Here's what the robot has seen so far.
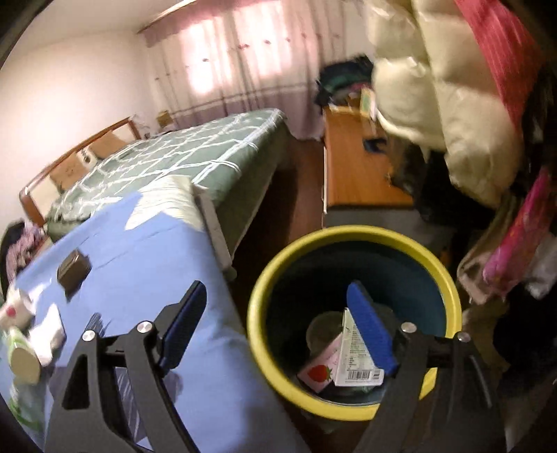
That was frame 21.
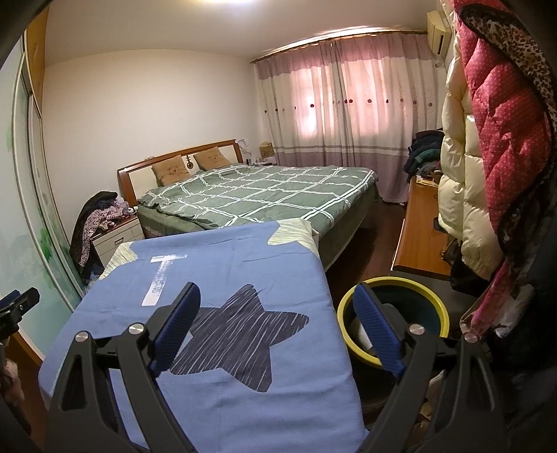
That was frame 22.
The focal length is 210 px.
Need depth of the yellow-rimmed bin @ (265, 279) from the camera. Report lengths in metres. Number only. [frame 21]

0.23

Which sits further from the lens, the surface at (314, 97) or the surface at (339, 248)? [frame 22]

surface at (314, 97)

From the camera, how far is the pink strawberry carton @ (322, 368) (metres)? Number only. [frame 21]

0.26

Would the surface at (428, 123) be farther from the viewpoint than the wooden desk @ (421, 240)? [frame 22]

Yes

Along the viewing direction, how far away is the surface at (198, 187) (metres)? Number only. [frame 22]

2.19

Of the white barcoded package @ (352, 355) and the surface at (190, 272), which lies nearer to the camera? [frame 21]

surface at (190, 272)

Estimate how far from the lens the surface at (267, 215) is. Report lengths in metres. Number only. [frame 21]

1.67

